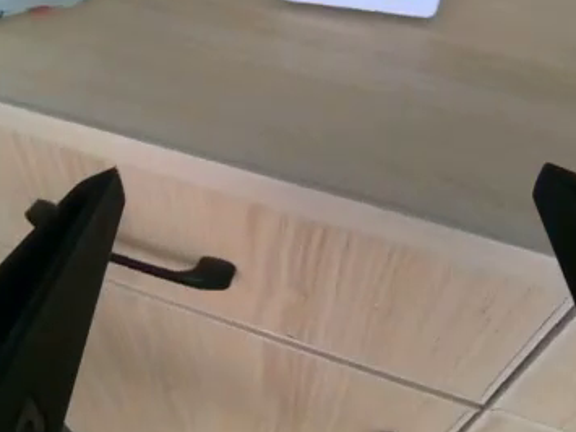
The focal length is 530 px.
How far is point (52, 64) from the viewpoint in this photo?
9.14 inches

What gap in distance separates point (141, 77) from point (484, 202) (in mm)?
152

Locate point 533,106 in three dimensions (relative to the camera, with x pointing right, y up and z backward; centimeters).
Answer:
(11.2, 5.0, -23.9)

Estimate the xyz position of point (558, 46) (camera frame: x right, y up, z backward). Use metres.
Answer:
(0.139, 0.087, -0.268)

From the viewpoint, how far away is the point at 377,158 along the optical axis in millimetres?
212

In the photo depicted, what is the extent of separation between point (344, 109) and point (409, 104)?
0.03 m

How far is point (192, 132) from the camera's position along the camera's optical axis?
0.21 metres

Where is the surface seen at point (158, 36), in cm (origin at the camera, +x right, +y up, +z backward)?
(-6.1, 8.4, -25.0)

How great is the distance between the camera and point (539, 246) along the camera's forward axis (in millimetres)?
194

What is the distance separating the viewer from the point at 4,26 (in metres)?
0.25

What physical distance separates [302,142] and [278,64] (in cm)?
5.0

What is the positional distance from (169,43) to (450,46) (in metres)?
0.14

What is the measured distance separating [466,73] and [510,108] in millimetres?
27

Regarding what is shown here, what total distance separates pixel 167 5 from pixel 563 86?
197 millimetres

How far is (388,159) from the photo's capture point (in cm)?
21.2

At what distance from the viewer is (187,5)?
0.878ft

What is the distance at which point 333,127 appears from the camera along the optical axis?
221 millimetres

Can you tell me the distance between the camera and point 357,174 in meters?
0.21
